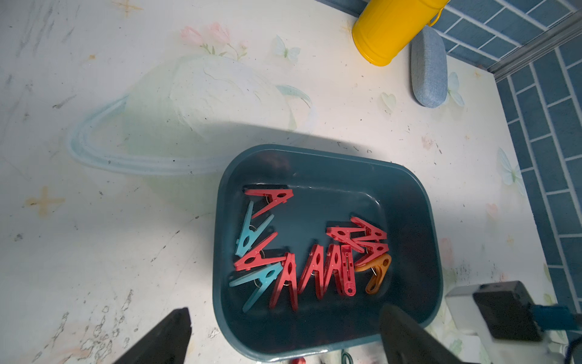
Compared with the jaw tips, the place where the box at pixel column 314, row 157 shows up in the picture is higher.
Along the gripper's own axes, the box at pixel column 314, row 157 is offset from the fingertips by 30 mm right, 25 mm up and 136 mm forward.
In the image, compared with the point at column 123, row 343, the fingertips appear higher.
